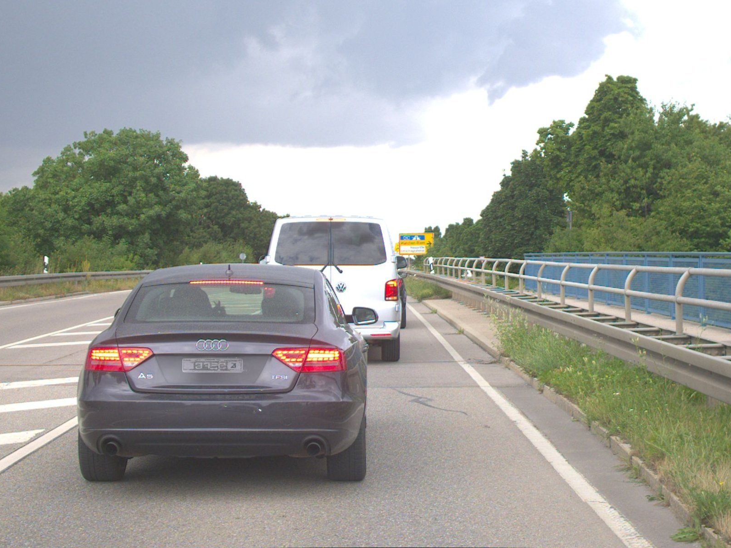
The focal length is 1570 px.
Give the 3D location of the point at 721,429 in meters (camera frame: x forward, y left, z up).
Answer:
(10.58, -2.41, -1.05)

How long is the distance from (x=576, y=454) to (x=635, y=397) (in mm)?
1202

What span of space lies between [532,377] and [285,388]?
9.56 m

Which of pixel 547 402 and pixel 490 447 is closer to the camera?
pixel 490 447

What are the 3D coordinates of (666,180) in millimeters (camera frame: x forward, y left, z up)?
(53034, -10222, 3176)

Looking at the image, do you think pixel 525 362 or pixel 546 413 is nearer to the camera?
pixel 546 413

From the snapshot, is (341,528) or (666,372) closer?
(341,528)

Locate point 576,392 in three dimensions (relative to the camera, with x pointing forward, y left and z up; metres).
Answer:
(14.90, -2.01, -1.13)

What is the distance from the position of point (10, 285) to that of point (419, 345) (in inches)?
898

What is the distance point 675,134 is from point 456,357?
31702 millimetres

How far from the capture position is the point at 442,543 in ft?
26.4

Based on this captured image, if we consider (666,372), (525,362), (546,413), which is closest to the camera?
(666,372)

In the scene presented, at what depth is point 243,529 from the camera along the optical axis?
27.9 feet

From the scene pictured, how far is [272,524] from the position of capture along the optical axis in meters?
8.58

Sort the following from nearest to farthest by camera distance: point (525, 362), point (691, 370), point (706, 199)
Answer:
point (691, 370) → point (525, 362) → point (706, 199)

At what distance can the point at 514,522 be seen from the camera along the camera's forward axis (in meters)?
8.68

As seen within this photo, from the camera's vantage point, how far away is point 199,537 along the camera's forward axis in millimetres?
8247

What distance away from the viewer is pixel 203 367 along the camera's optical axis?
30.4 feet

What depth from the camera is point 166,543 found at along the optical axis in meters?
8.12

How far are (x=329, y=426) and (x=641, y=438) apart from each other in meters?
2.97

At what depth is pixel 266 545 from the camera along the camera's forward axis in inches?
315

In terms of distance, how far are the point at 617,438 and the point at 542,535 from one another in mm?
3579

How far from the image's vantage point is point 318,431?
9.12 metres
